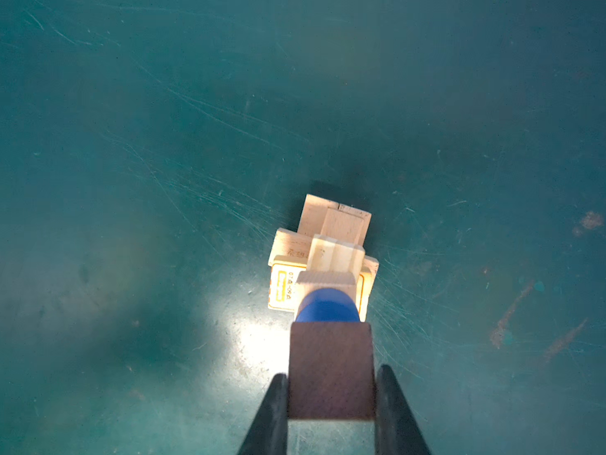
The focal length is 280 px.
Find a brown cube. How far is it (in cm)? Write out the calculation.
Pixel: (332, 367)
Edge pixels: (289, 370), (373, 371)
Apparent size = √((373 - 289)² + (371 - 370)²) = 84 px
Physical size ≈ 2.6 cm
Distance from the camera = focal length · physical size / apparent size = 280 · 2.6 / 84 = 8.7 cm
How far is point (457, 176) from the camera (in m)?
0.211
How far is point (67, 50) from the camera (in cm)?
21.1
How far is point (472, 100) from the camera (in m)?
0.204
